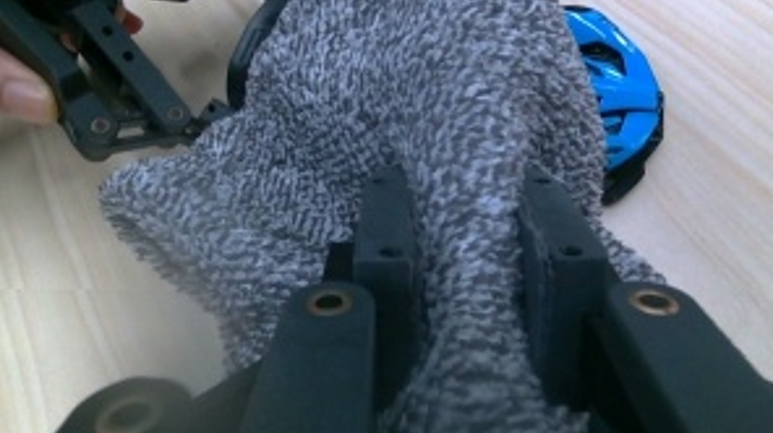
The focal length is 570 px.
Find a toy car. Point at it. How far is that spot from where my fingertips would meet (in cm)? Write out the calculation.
Where the fingertips would meet: at (451, 212), depth ≈ 11.2 cm
Toy car: at (620, 74), depth ≈ 19.3 cm
Forward = object depth - fingertip depth = 19.3 - 11.2 = 8.1 cm
Right of the fingertips ≈ 6.4 cm
Down from the fingertips ≈ -4.2 cm
Total distance = √(forward² + right² + down²) = √(8.1² + 6.4² + (-4.2)²) = 11.1 cm
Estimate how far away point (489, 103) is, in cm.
9.3
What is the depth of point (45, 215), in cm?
22.8
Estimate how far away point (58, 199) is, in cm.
23.1
